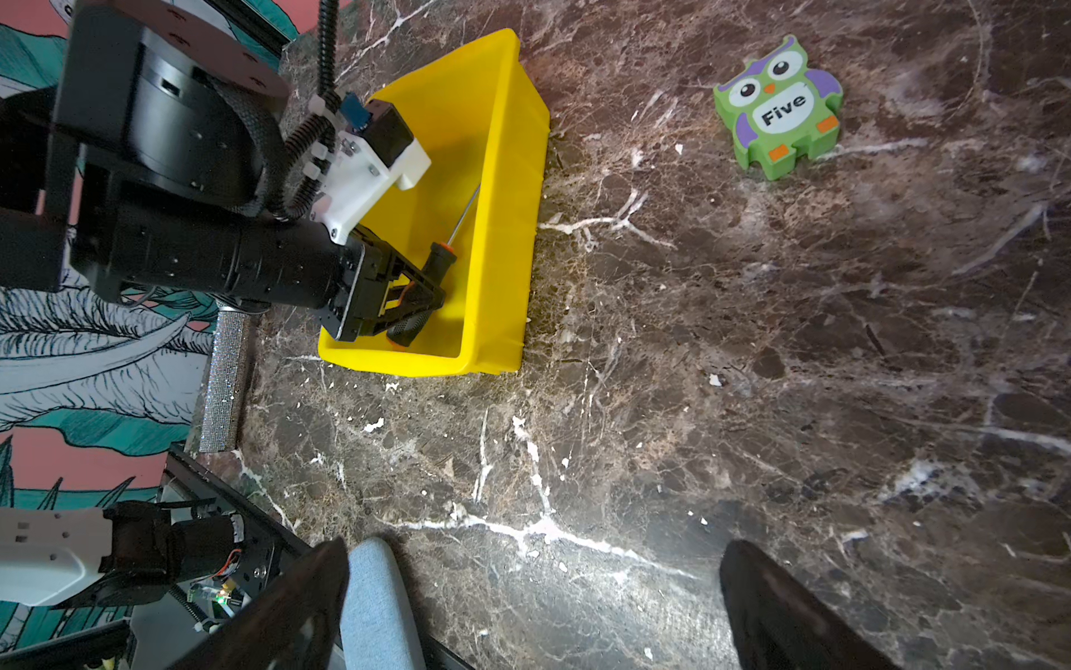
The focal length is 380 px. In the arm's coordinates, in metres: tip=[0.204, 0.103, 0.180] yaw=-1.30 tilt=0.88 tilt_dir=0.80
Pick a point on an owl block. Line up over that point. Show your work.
Owl block: at (778, 101)
Going straight down, the gripper lands at: (668, 494)
Offset right in the image: about 0.089 m
Offset up in the image: about 0.211 m
Image right, in the arm's axes = (cos(yaw), sin(yaw)) = (cos(-1.30), sin(-1.30)) = (0.267, -0.964)
Image up, in the arm's axes = (-sin(yaw), cos(yaw)) = (0.964, 0.267)
Move = offset right * image right + offset up * image up = 0.089 * (0.267, -0.964) + 0.211 * (0.964, 0.267) = (0.227, -0.029) m
Goal = tip + move = (0.204, 0.103) + (0.227, -0.029) = (0.431, 0.074) m
Length of the move = sqrt(0.227^2 + (-0.029)^2) = 0.229 m
Lined up to begin with (within 0.02 m)? 0.229 >= 0.02, so no
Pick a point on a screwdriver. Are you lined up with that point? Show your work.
Screwdriver: at (407, 329)
Going straight down, the gripper lands at: (668, 494)
Offset right in the image: about -0.208 m
Offset up in the image: about 0.125 m
Image right, in the arm's axes = (cos(yaw), sin(yaw)) = (cos(-1.30), sin(-1.30)) = (0.267, -0.964)
Image up, in the arm's axes = (-sin(yaw), cos(yaw)) = (0.964, 0.267)
Move = offset right * image right + offset up * image up = -0.208 * (0.267, -0.964) + 0.125 * (0.964, 0.267) = (0.065, 0.234) m
Goal = tip + move = (0.204, 0.103) + (0.065, 0.234) = (0.269, 0.337) m
Length of the move = sqrt(0.065^2 + 0.234^2) = 0.243 m
Lined up (within 0.02 m)? 0.243 >= 0.02, so no
